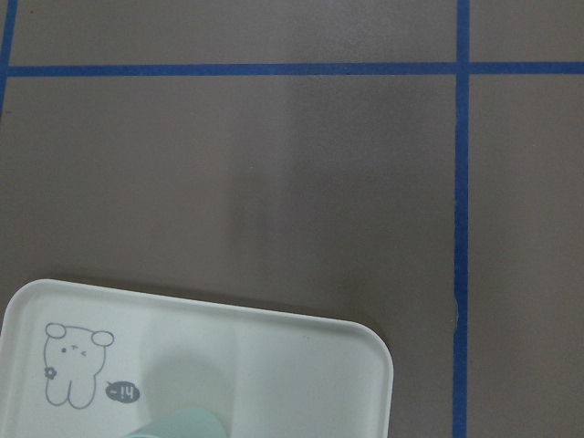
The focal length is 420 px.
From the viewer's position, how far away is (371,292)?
324 mm

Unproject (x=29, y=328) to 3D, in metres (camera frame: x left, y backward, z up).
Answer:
(0.216, -0.346, -0.091)

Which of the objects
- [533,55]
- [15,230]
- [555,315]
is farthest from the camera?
[15,230]

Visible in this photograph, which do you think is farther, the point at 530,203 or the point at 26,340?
the point at 26,340

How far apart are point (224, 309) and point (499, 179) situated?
235 millimetres

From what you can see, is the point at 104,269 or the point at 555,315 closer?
the point at 555,315

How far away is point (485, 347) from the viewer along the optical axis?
31.0 cm

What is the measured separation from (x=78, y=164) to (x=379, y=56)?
0.271 meters

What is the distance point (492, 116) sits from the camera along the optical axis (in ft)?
1.081

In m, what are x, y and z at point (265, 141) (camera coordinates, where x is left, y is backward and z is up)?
(0.022, -0.348, 0.063)

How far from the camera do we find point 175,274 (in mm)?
343

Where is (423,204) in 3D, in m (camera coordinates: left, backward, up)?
(-0.102, -0.328, 0.010)

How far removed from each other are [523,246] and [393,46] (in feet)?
0.618

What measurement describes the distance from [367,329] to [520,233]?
0.450 feet

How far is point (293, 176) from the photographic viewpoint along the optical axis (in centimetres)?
34.2

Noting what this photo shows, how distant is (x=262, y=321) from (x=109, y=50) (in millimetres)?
271

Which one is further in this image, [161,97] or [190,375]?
[161,97]

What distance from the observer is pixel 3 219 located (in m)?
0.366

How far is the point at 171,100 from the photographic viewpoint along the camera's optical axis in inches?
14.21

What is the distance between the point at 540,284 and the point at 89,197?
36.6 cm

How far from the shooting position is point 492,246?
31.8 cm

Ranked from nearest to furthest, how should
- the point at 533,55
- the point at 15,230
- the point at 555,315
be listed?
the point at 555,315 → the point at 533,55 → the point at 15,230

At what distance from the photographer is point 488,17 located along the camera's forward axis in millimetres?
339
